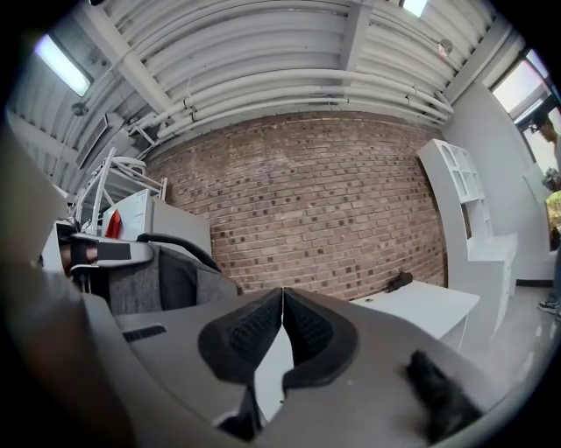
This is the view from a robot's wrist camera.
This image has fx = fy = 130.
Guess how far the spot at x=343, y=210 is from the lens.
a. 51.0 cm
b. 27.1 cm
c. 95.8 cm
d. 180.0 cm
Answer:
c.
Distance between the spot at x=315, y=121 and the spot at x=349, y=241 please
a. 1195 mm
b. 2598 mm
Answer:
a.
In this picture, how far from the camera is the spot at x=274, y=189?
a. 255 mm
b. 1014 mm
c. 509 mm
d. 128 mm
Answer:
b.
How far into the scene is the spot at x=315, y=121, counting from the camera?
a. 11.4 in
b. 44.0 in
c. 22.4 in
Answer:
b.
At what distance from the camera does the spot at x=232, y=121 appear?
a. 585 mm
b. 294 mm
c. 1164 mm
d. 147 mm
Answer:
c.
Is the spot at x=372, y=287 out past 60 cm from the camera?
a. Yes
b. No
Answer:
a.
